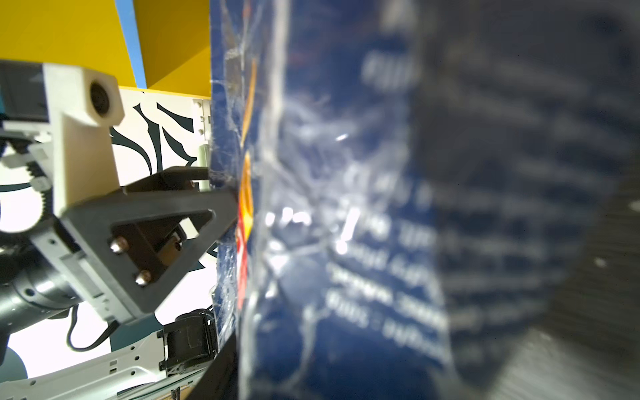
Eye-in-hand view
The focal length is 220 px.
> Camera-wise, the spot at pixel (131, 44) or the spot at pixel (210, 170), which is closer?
spot at pixel (210, 170)
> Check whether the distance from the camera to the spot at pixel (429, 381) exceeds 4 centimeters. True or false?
True
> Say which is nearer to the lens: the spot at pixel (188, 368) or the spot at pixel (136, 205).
spot at pixel (136, 205)
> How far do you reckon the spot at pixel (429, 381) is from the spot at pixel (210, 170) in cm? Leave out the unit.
14.1
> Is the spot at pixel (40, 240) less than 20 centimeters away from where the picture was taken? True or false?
True
